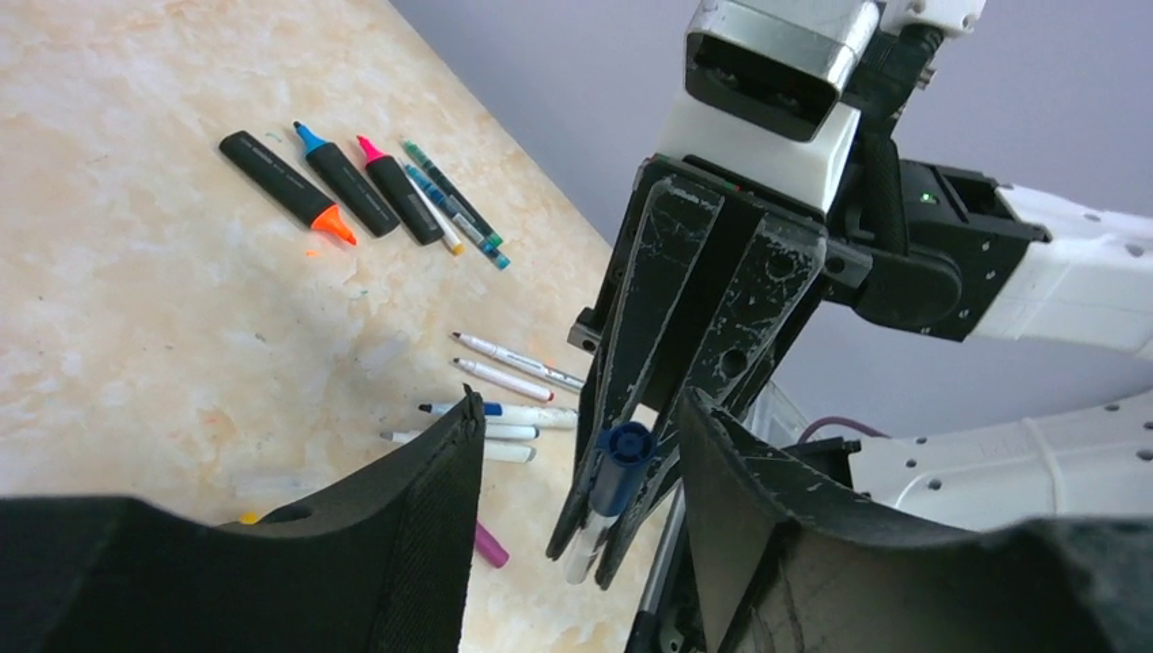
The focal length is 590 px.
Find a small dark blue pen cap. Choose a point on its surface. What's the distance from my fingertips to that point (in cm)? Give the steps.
Where the fingertips would meet: pixel (586, 403), depth ≈ 14.9 cm
Small dark blue pen cap: pixel (626, 442), depth ≈ 17.6 cm
Forward = object depth - fingertip depth = 17.6 - 14.9 = 2.7 cm
Right of the fingertips ≈ 1.2 cm
Down from the fingertips ≈ 1.5 cm
Total distance = √(forward² + right² + down²) = √(2.7² + 1.2² + 1.5²) = 3.3 cm
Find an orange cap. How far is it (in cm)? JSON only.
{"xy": [325, 223], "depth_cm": 38.9}
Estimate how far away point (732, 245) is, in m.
0.182
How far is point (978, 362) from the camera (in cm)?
64.5
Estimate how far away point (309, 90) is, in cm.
45.6
